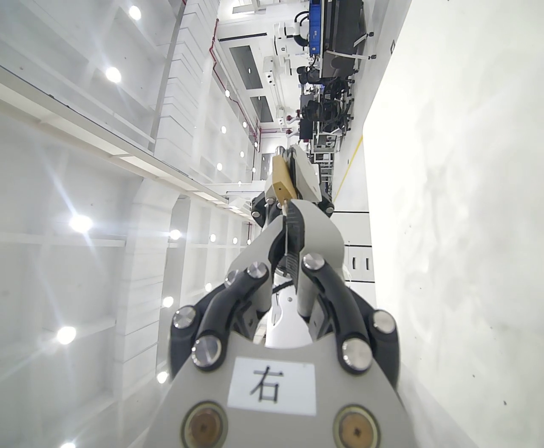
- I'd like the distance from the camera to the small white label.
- approximately 57 mm
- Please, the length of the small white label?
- approximately 25 mm
